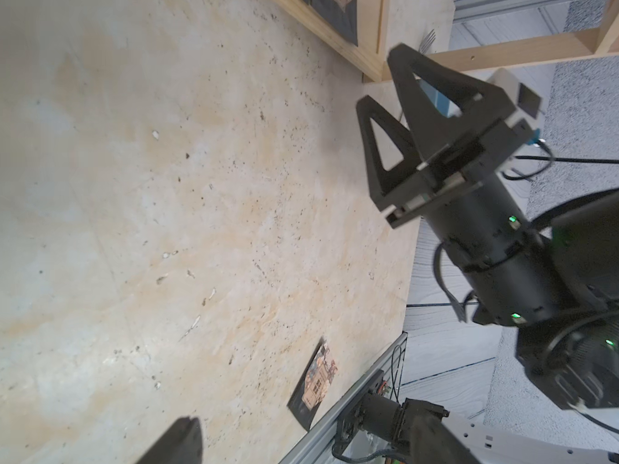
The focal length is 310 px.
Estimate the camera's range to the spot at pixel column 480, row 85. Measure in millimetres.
Approx. 203 mm

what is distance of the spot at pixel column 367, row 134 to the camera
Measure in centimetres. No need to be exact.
Approx. 25 cm

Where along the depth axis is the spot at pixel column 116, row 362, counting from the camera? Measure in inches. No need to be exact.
Approx. 6 in

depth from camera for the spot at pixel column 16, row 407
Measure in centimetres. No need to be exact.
Approx. 13 cm

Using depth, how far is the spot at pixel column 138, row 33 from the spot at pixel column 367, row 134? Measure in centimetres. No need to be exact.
Approx. 16 cm

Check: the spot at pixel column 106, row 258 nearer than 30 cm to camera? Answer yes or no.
Yes

